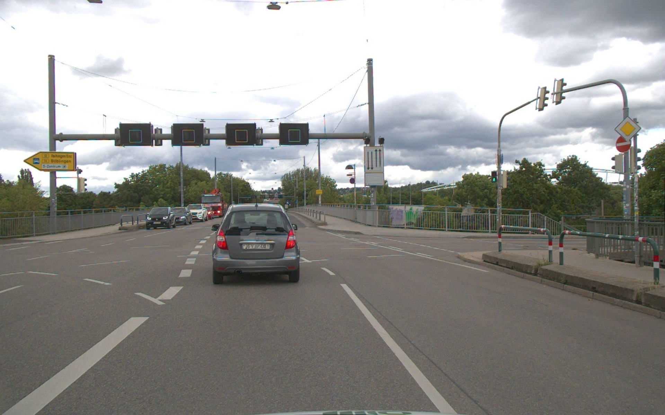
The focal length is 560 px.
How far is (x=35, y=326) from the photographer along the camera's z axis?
287 inches

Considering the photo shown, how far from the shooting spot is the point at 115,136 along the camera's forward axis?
111 ft

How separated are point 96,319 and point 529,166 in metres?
32.6

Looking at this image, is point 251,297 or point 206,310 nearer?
point 206,310

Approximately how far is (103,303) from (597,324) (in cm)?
742

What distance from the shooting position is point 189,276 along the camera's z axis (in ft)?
40.7

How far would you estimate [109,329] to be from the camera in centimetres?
709

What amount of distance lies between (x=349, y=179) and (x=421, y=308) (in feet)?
105

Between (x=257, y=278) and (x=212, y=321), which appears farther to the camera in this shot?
(x=257, y=278)

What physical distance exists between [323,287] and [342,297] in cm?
125

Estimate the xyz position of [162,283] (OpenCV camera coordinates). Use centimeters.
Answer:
(-360, 154, 1148)

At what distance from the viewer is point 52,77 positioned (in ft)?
110

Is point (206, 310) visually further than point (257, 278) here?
No

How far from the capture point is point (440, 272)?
42.7 ft

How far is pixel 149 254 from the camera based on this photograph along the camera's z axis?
62.0 feet

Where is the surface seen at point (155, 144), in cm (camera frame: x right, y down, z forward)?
(-1137, -353, 3487)

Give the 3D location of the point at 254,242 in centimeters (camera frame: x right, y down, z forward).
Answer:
(-157, 69, 1049)

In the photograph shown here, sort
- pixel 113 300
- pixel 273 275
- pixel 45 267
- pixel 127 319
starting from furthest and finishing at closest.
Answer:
pixel 45 267 → pixel 273 275 → pixel 113 300 → pixel 127 319

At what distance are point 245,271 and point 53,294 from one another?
3.46 meters

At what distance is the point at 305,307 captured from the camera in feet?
28.0

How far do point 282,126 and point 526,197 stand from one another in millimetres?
15850

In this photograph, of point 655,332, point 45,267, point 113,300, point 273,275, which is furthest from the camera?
point 45,267

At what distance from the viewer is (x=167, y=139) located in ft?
113
